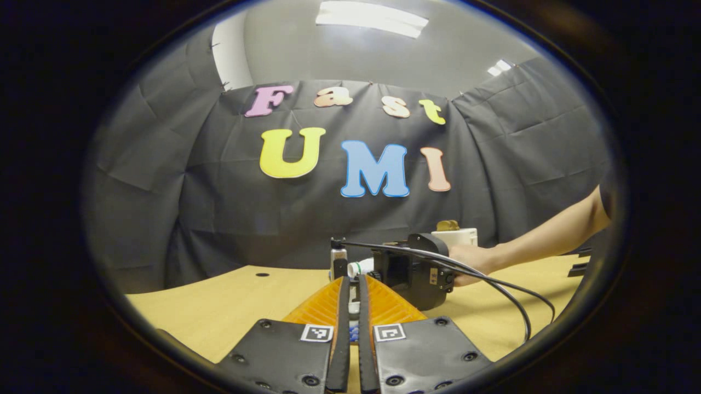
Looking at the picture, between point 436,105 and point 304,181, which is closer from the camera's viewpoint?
point 304,181

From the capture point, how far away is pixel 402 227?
85.6 centimetres

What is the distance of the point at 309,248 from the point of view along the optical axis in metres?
0.779

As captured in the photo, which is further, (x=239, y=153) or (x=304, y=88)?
(x=304, y=88)

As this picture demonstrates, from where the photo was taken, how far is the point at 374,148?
3.001ft

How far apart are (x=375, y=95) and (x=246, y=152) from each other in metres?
0.923

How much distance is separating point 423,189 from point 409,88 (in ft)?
3.473

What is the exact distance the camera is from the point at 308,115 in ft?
2.955

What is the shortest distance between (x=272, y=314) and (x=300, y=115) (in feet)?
3.497

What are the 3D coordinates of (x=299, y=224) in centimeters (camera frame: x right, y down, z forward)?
(-25.5, 12.1, 78.7)

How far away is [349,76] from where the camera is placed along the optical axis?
1115 millimetres

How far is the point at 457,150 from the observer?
994mm

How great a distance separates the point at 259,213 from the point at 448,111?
60.21 inches

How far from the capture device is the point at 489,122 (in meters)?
0.829

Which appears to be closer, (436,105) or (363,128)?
(363,128)

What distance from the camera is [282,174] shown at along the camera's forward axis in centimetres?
79.4

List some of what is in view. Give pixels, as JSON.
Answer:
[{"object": "bottle", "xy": [361, 267]}, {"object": "wooden table", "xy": [219, 306]}, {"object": "teapot lid", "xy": [355, 310]}, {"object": "black cable", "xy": [525, 317]}]

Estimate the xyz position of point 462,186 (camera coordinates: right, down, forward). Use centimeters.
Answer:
(65.6, -9.8, 93.3)
